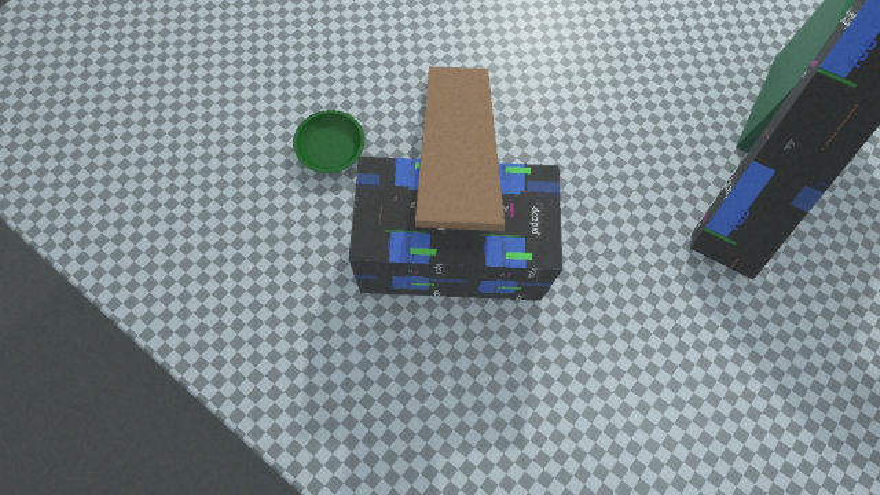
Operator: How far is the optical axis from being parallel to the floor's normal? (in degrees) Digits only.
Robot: 20
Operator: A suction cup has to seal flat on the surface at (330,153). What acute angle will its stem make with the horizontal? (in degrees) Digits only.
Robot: 90
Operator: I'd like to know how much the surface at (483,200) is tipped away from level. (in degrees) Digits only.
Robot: 31
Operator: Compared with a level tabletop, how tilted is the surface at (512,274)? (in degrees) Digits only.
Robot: 89
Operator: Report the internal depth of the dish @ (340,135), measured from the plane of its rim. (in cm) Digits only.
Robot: 1
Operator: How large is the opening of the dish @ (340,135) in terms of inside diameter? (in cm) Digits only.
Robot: 5
